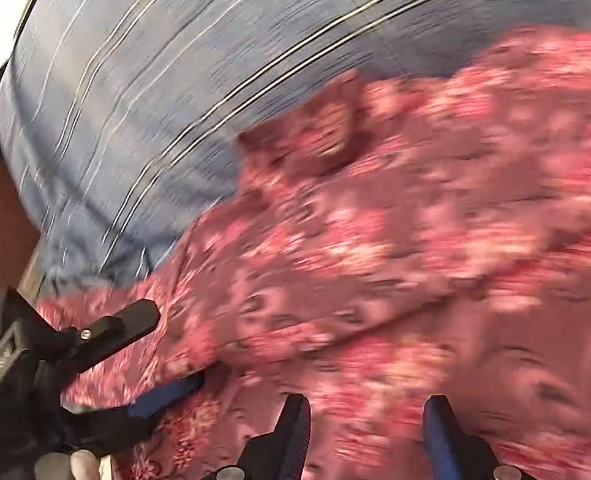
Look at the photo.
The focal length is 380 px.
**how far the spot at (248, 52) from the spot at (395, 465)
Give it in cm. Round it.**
Straight line: 31 centimetres.

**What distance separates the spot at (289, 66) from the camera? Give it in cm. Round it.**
Somewhere near 29 centimetres.

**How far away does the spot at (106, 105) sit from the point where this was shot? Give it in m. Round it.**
Roughly 0.37 metres.

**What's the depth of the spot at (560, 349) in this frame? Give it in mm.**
The spot at (560, 349) sits about 94 millimetres away.

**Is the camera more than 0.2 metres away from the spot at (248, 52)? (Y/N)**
Y

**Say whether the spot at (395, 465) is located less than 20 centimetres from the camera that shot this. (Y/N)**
Y

